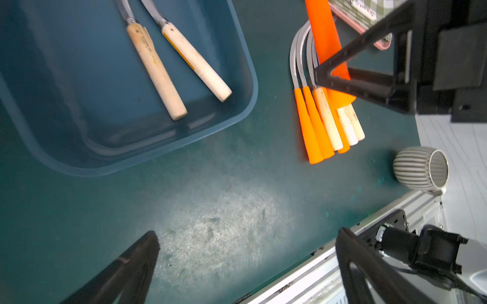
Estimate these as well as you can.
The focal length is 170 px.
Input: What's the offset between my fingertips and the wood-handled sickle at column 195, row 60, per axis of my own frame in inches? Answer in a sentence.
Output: I can touch the wood-handled sickle at column 195, row 60 with my fingertips by moving 3 in left, 3 in up and 9 in forward.
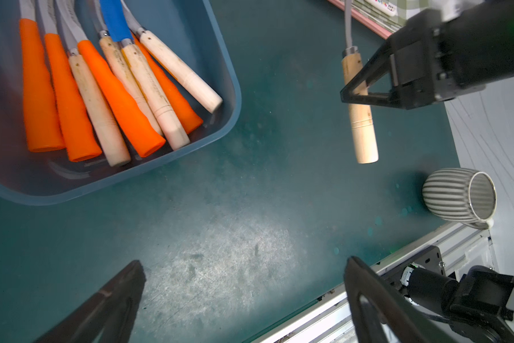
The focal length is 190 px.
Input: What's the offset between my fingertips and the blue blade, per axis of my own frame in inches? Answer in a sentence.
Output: I can touch the blue blade with my fingertips by moving 6 in left, 5 in up and 9 in forward.
